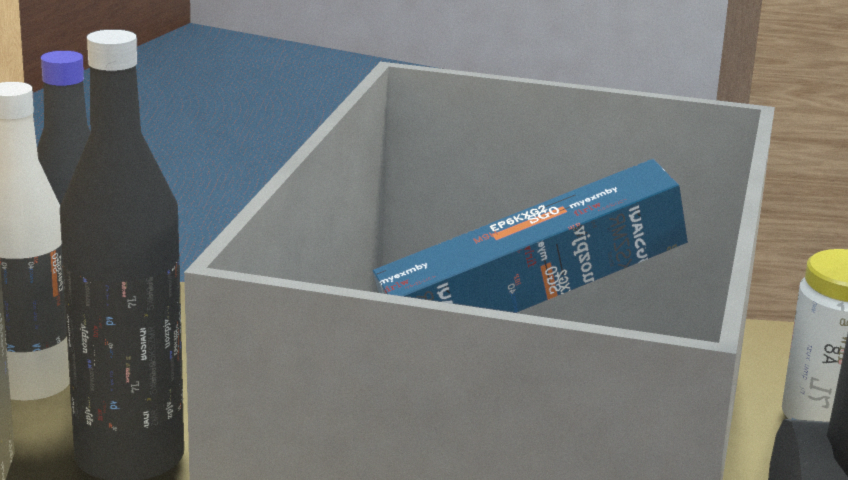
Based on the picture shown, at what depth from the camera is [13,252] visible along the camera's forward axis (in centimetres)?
112.6

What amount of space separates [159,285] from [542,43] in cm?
366.2

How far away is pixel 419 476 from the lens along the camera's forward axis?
35.05 inches

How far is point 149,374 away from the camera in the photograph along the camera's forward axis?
105.5 cm

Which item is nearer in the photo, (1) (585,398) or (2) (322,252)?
(1) (585,398)

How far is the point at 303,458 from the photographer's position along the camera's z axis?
2.969ft

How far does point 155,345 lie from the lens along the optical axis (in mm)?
1050

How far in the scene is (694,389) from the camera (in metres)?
0.827

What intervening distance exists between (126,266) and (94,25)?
3755 mm

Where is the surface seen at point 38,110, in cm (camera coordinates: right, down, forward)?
(-104.2, -35.0, 431.2)

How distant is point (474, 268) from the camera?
1004 millimetres

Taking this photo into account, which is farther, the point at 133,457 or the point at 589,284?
the point at 589,284

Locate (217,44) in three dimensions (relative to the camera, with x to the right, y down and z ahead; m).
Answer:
(-0.635, -0.602, 4.911)

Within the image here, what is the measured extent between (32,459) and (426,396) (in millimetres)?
364

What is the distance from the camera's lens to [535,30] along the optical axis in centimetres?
460.6

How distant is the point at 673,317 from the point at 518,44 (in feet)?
11.350

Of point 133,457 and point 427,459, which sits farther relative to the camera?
point 133,457

